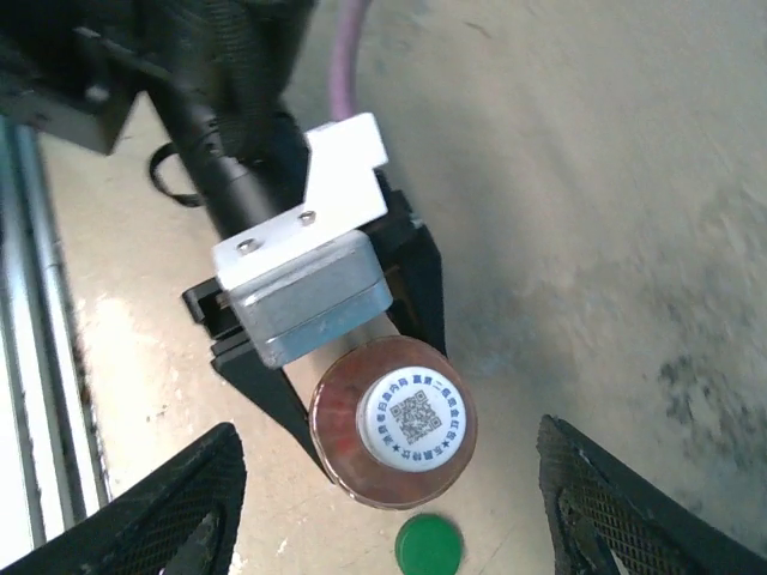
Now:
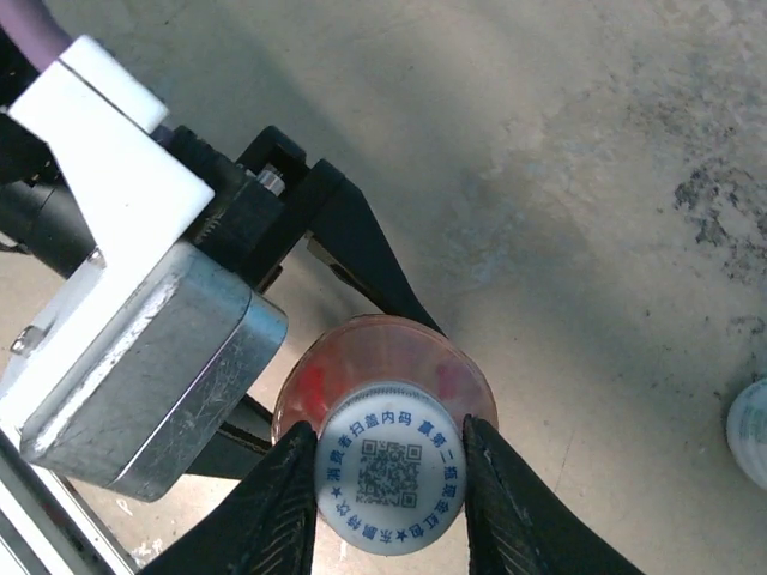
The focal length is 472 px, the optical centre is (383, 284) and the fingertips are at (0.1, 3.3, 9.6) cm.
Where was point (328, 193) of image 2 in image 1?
[420, 245]
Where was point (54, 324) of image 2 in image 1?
[264, 243]
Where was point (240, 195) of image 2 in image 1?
[396, 219]
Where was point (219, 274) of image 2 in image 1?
[374, 255]
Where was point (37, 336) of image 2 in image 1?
[254, 246]
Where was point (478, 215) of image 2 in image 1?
[500, 319]
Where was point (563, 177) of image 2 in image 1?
[577, 319]
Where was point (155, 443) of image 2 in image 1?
[300, 329]
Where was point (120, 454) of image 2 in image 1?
[282, 326]
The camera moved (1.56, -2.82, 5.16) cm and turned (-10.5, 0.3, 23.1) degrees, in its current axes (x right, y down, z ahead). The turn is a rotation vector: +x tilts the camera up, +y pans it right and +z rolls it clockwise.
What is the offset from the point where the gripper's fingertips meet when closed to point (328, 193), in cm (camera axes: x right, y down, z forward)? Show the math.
Same point in image 1: (420, 245)
Lens distortion: small
With the camera's turn undone = (420, 245) rotated by (10.5, -0.3, -23.1) degrees = (382, 146)
Parallax in x = 382 - 328 = 54 px
Pixels from centre = 382 - 383 = -1 px
Depth = (focal length × move right - pixels from centre × move ahead) / parallax = (472 × 1.56 - (-1) × 5.16) / 54 = (736.32 - (-5.16)) / 54 = 741.48 / 54 = 13.7 cm
Right of the camera = (x - centre x) × depth / focal length = (328 - 383) × 13.7 / 472 = -1.6 cm
Down from the camera = (y - centre y) × depth / focal length = (193 - 284) × 13.7 / 472 = -2.6 cm
From the fingertips = (right, down, depth) - fingertips = (-1.6, -2.6, 13.7) - (0.1, 3.3, 9.6) = (-1.7, -5.9, 4.1) cm
If I closed now, would that point be between the fingertips? no
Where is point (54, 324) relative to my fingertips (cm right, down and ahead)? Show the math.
Same point in image 1: (264, 243)
Lens distortion: small
With the camera's turn undone = (264, 243) rotated by (10.5, -0.3, -23.1) degrees = (234, 208)
Parallax in x = 234 - 54 = 180 px
Pixels from centre = 234 - 383 = -149 px
Depth = (focal length × move right - pixels from centre × move ahead) / parallax = (472 × 1.56 - (-149) × 5.16) / 180 = (736.32 - (-768.84)) / 180 = 1505.16 / 180 = 8.4 cm
Right of the camera = (x - centre x) × depth / focal length = (54 - 383) × 8.4 / 472 = -5.9 cm
Down from the camera = (y - centre y) × depth / focal length = (324 - 284) × 8.4 / 472 = 0.7 cm
From the fingertips = (right, down, depth) - fingertips = (-5.9, 0.7, 8.4) - (0.1, 3.3, 9.6) = (-6.0, -2.6, -1.2) cm
If I closed now, would that point be between the fingertips? no
